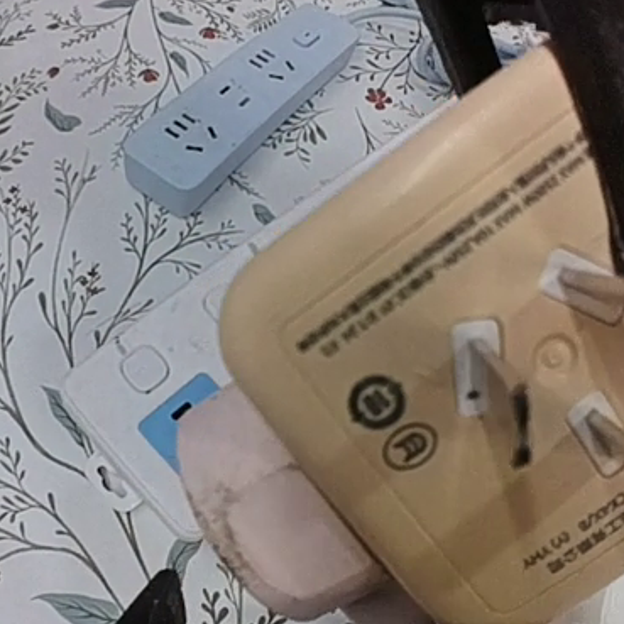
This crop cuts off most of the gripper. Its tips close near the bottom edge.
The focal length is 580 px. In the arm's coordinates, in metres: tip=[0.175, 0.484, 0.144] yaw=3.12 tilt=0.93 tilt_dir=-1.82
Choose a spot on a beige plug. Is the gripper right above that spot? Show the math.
Beige plug: at (470, 227)
Where the gripper would land: (316, 596)
Offset right in the picture ~ -0.005 m, ignoring height (the point only appears right of the landing spot because of the viewpoint)
Offset up in the picture ~ 0.034 m
Picture right, in the arm's axes = (cos(yaw), sin(yaw)) = (cos(3.12), sin(3.12)) = (-1.000, 0.022)
Picture up, in the arm's axes = (-sin(yaw), cos(yaw)) = (-0.022, -1.000)
Move = offset right * picture right + offset up * picture up = -0.005 * (-1.000, 0.022) + 0.034 * (-0.022, -1.000) = (0.004, -0.034) m
Target = tip + move = (0.175, 0.484) + (0.004, -0.034) = (0.179, 0.450) m
Distance to move = sqrt(0.004**2 + (-0.034)**2) = 0.034 m
Lined up (within 0.02 m)? 0.034 >= 0.02, so no
